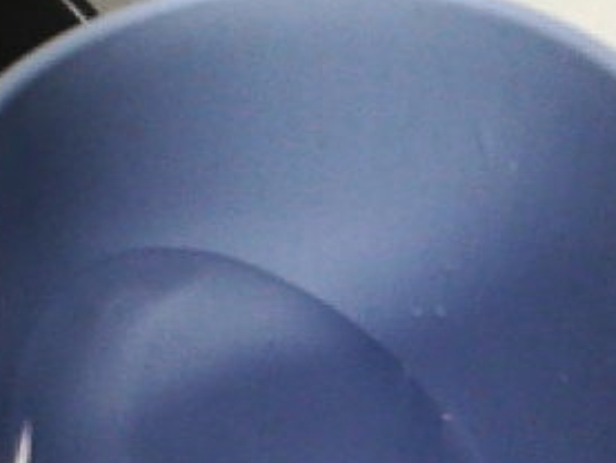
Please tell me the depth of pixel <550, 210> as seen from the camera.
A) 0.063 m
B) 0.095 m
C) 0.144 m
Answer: C
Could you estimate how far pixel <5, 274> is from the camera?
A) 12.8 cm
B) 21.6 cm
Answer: A
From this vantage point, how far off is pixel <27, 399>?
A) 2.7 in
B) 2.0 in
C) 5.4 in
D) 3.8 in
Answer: C
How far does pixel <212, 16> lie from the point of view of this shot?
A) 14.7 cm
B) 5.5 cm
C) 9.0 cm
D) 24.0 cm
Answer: A
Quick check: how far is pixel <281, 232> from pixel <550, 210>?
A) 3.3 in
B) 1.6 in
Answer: B
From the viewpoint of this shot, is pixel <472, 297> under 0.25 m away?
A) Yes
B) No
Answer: A
